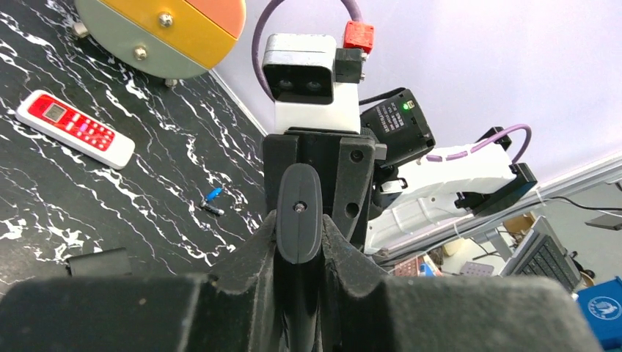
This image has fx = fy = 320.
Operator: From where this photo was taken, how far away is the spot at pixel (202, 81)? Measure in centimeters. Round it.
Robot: 72 centimeters.
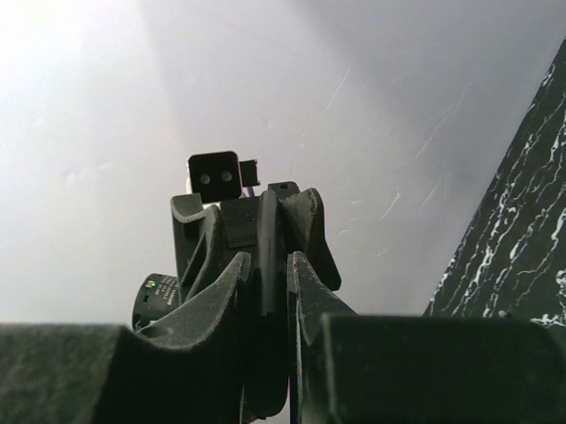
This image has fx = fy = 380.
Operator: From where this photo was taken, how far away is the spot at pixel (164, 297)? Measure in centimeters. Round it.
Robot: 32 centimeters.
